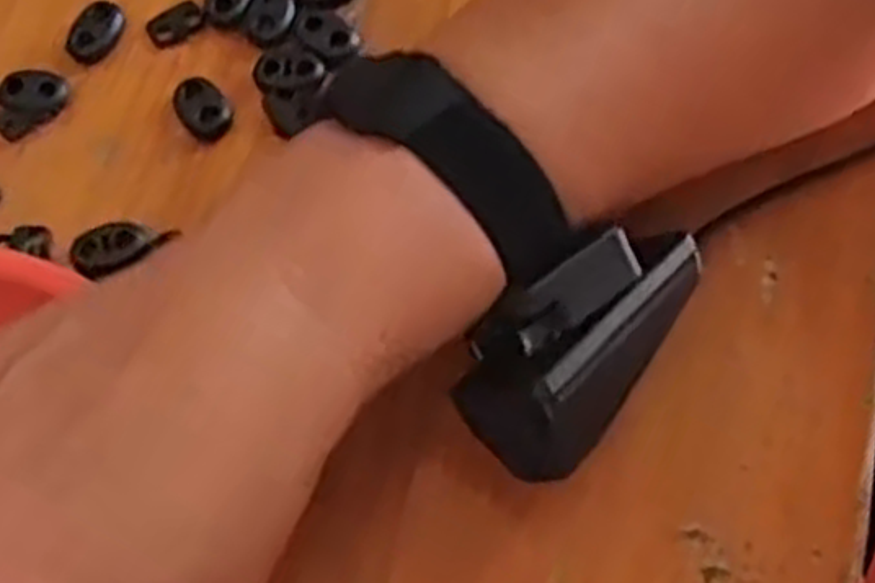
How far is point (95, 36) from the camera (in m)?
0.368
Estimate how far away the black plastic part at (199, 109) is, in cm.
35.5
